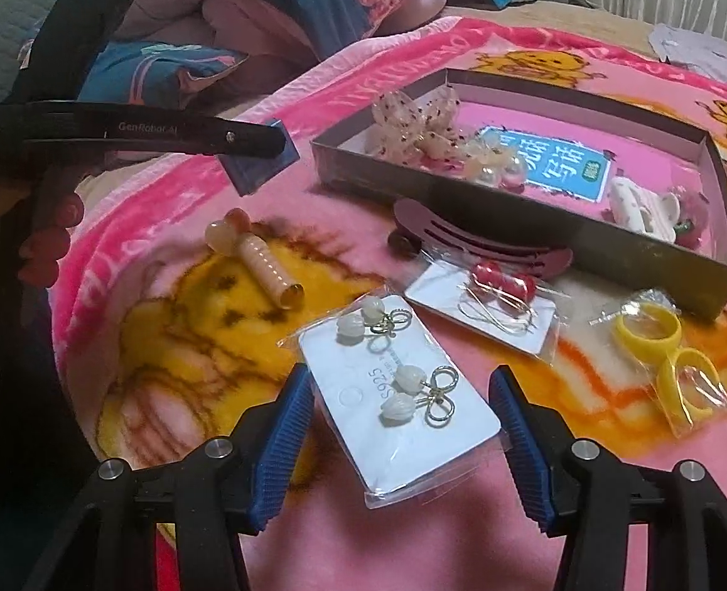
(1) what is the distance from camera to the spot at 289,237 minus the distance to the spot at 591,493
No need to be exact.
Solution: About 0.20 meters further away.
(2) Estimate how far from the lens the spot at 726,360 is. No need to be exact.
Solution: Close to 0.14 meters.
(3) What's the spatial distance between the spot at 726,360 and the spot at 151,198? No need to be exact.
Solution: roughly 0.48 meters
